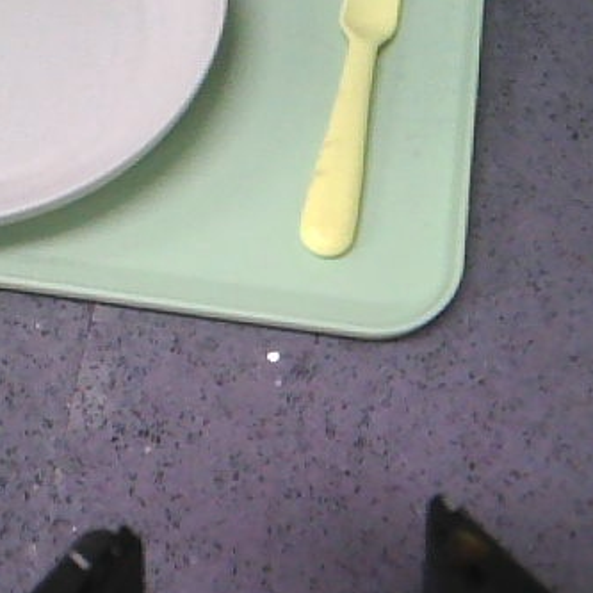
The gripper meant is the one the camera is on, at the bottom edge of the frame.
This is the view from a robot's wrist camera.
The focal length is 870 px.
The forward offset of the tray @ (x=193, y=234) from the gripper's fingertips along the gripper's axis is 9.7 inches.
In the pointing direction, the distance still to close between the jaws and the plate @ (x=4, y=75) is 11.7 inches.
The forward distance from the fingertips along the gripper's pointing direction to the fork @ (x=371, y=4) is 12.8 inches.
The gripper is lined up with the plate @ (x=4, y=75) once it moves 4.6 inches left and 1.9 inches up.
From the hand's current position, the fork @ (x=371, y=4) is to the right.
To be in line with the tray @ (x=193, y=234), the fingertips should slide 1.3 inches left.
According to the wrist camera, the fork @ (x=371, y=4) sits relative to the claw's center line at 3.0 inches up.
